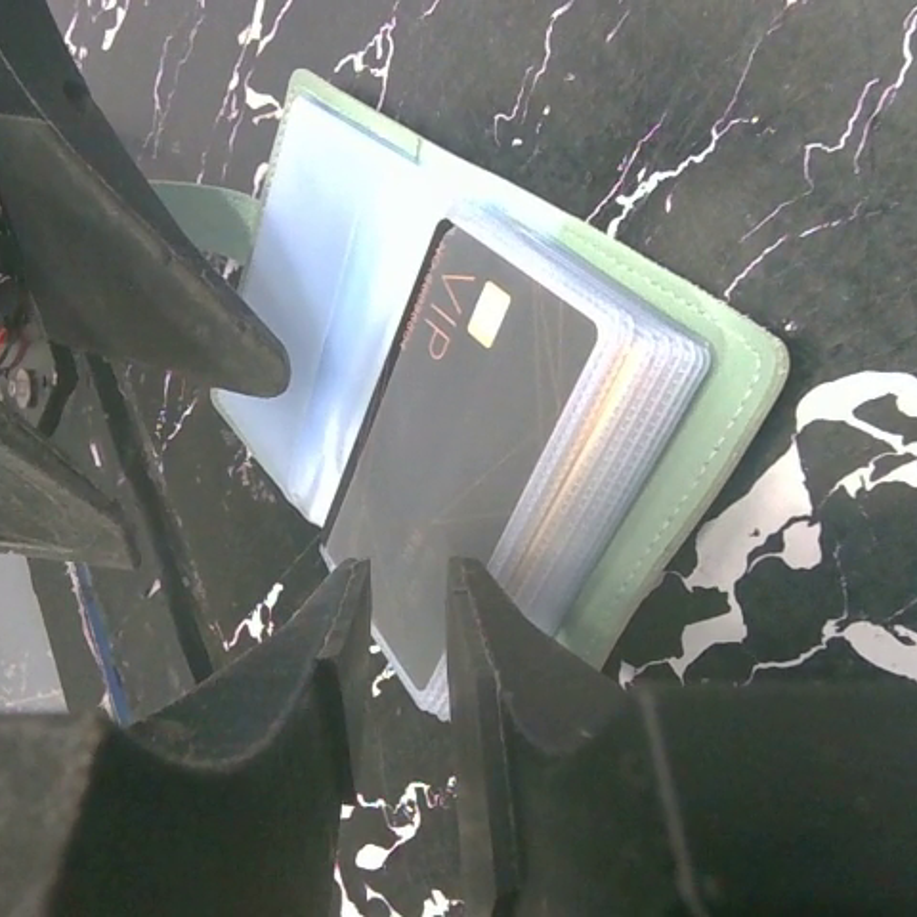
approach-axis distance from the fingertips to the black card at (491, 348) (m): 0.04
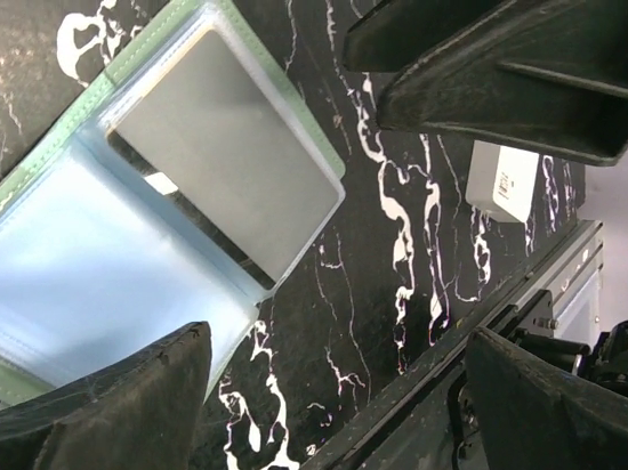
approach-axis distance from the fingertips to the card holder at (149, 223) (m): 0.04
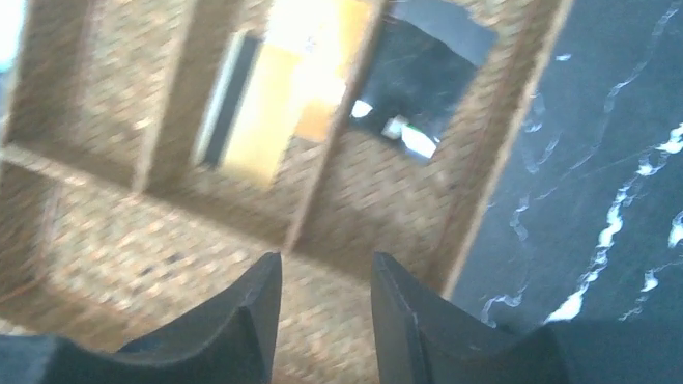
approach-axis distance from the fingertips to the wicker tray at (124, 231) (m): 0.10
